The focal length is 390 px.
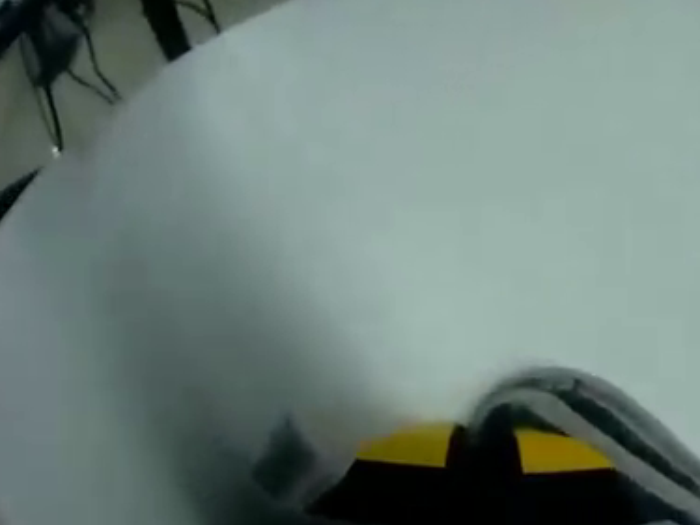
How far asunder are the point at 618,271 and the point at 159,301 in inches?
7.94

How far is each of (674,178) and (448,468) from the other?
180 mm

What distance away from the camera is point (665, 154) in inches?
6.11

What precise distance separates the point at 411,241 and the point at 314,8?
22.4cm

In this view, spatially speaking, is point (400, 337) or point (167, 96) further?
point (167, 96)

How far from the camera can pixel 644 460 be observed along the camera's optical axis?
9.0 cm

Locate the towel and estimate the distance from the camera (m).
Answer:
[633, 434], 0.093 m

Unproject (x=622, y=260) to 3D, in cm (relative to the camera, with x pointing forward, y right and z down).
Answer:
(13.6, 11.2, 0.0)

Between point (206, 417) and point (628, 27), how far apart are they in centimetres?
37.0

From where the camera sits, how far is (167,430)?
5.57 inches

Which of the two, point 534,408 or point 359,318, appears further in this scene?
point 359,318

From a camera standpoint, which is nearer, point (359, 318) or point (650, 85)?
point (359, 318)

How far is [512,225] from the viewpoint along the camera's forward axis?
0.153m

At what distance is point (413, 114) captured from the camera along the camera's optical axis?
191mm

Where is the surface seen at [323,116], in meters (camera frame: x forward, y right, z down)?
(0.200, -0.017, -0.076)

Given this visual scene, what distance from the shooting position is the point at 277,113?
208 mm

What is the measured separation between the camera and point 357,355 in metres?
0.142

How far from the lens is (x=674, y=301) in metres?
0.123
